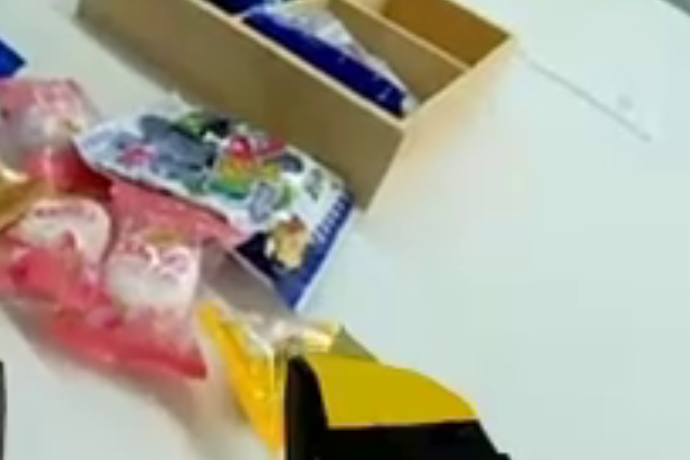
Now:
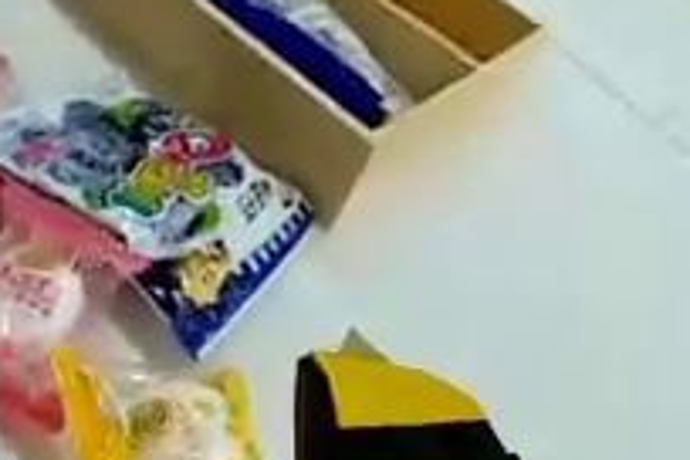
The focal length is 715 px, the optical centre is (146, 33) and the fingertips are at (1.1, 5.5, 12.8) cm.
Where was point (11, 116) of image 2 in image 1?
[103, 129]
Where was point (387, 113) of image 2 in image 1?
[406, 109]
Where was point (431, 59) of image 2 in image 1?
[428, 65]
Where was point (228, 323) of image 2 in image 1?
[312, 281]
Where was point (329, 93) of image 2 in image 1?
[362, 93]
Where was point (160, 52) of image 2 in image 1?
[203, 71]
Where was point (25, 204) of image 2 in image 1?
[134, 199]
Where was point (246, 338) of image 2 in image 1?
[328, 294]
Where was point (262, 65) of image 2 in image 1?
[300, 75]
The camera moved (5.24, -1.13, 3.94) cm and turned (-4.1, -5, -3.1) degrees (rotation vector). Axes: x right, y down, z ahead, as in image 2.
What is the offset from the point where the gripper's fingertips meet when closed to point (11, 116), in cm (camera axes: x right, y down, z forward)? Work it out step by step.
Match in image 1: (103, 129)
Lens distortion: small
With the camera's turn undone = (103, 129) rotated by (4.1, 5, 3.1) degrees = (162, 76)
Disparity in x = 162 − 11 = 151 px
Pixels from centre = 162 − 146 = 16 px
Depth = (focal length × move right − pixels from centre × move ahead) / disparity = (715 × 5.24 − 16 × 3.94) / 151 = (3746.6 − 63.04) / 151 = 3683.56 / 151 = 24.4 cm
Right of the camera = (x − centre x) × depth / focal length = (11 − 146) × 24.4 / 715 = -4.6 cm
Down from the camera = (y − centre y) × depth / focal length = (116 − 33) × 24.4 / 715 = 2.8 cm
Offset = (right, down, depth) − fingertips = (-4.6, 2.8, 24.4) − (1.1, 5.5, 12.8) = (-5.7, -2.7, 11.6) cm
If I closed now, would that point be between the fingertips? no
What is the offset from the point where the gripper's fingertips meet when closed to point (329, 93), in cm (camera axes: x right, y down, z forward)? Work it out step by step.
Match in image 1: (362, 93)
Lens distortion: small
With the camera's turn undone = (362, 93) rotated by (4.1, 5, 3.1) degrees = (429, 56)
Disparity in x = 429 − 329 = 100 px
Pixels from centre = 429 − 146 = 283 px
Depth = (focal length × move right − pixels from centre × move ahead) / disparity = (715 × 5.24 − 283 × 3.94) / 100 = (3746.6 − 1115.02) / 100 = 2631.58 / 100 = 26.3 cm
Right of the camera ≈ 6.9 cm
Down from the camera ≈ 2.2 cm
Offset = (right, down, depth) − fingertips = (6.9, 2.2, 26.3) − (1.1, 5.5, 12.8) = (5.8, -3.3, 13.5) cm
If I closed now, would that point be between the fingertips? no
